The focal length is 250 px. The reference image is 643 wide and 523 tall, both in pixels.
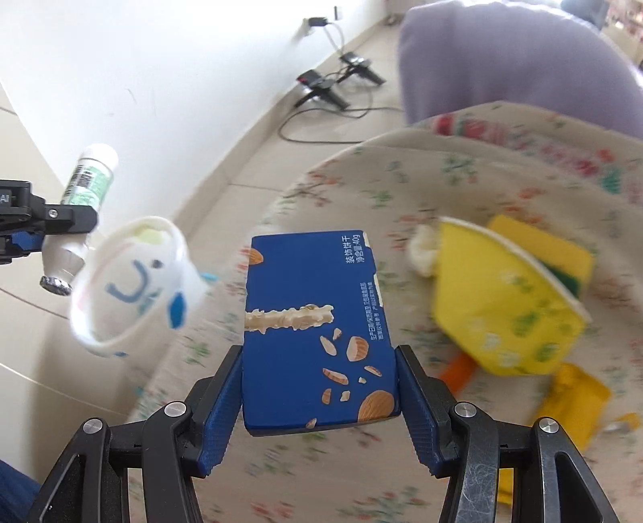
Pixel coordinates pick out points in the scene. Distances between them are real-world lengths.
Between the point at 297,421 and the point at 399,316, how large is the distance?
117 mm

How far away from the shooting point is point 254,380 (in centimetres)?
9.7

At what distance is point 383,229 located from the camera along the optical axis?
0.207 meters

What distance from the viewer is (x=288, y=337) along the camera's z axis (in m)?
0.107

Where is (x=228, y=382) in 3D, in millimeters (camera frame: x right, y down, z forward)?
(-34, 41, 86)

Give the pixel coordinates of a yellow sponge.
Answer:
[559, 248]

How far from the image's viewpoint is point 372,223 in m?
0.210

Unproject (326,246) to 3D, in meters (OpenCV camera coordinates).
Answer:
(0.003, -0.011, 0.132)

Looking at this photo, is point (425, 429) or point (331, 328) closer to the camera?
point (425, 429)

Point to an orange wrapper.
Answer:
[459,373]

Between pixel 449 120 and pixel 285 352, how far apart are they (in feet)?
0.637

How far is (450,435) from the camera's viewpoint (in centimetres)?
6.0

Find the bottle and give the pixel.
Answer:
[87,182]

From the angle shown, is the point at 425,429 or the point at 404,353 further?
the point at 404,353

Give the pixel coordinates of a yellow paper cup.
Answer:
(505, 305)

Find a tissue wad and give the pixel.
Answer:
(422, 245)

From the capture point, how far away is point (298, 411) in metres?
0.091

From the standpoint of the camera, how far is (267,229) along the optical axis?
0.209 metres

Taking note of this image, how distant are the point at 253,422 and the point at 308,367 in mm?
32

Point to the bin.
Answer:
[132, 282]

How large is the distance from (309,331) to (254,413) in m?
0.041

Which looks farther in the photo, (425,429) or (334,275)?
(334,275)

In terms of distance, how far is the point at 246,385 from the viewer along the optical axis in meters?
0.096
